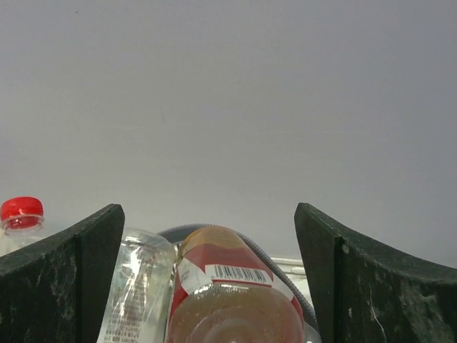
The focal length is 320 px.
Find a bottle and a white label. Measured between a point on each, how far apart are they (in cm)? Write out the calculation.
Bottle: at (236, 306), depth ≈ 14.6 cm
White label: at (220, 271), depth ≈ 15.8 cm
Offset across the image ≈ 1.4 cm
Depth offset = 15.8 - 14.6 = 1.2 cm
Total distance = √(offset across the image² + depth offset²) = √(1.4² + 1.2²) = 1.8 cm
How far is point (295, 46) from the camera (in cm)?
36.2
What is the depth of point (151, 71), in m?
0.408
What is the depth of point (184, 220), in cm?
60.5
